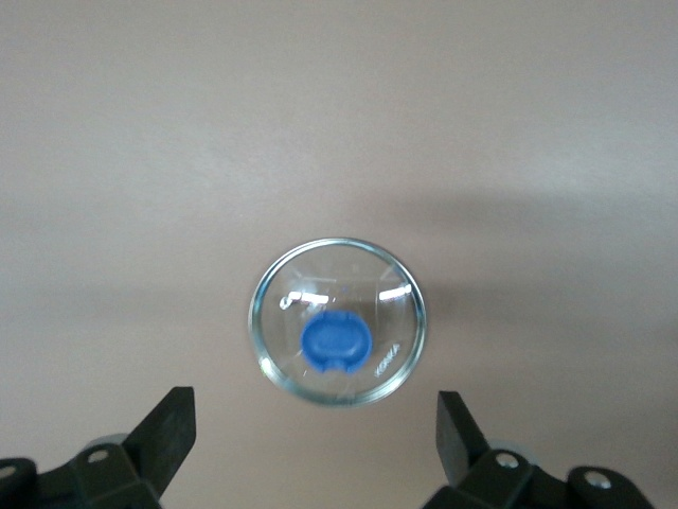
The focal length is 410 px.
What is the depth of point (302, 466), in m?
0.43
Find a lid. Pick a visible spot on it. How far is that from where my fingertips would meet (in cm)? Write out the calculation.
Where the fingertips would meet: pixel (316, 414), depth: about 16.4 cm
Lid: pixel (337, 315), depth: about 35.6 cm
Ahead = object depth - fingertip depth = 35.6 - 16.4 = 19.2 cm
Right of the fingertips: about 0.6 cm
Down from the fingertips: about -1.4 cm
Straight-line distance = sqrt(ahead^2 + right^2 + down^2) = sqrt(19.2^2 + 0.6^2 + (-1.4)^2) = 19.3 cm
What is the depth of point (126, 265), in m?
0.40
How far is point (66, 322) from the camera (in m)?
0.41
